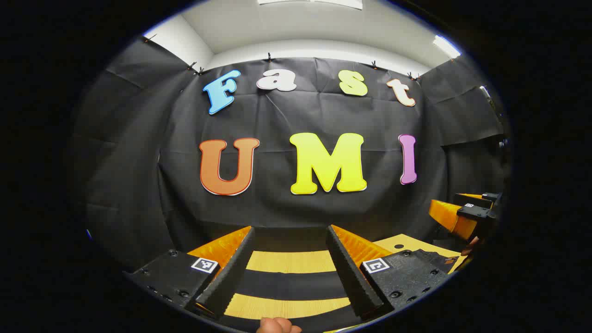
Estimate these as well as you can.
Tell me the distance from the viewpoint to the surface at (304, 68). A rough figure will do. Say it as you would aloud. Sixty-nine centimetres.
Which has the larger depth value, the light wooden table at (290, 262) or the surface at (392, 164)? The surface at (392, 164).
Please tell me the depth of the surface at (365, 234) as seen from the camera. A rough figure will do. Say it as you would aloud. Fifty-eight centimetres.
How far does the camera sit from the surface at (292, 200)? A rough figure will do. Say it as you would aloud. Fifty-seven centimetres.
distance camera the surface at (196, 138)
A rough figure will do. Say it as you would aloud. Sixty-three centimetres.
What depth would a depth sensor at the camera report for the surface at (379, 221)? A rough figure will do. Say it as you would aloud. Fifty-eight centimetres.
distance from the surface at (292, 200) to the light wooden table at (290, 262)? A rough figure will do. Say it as you would aloud. Thirty centimetres.
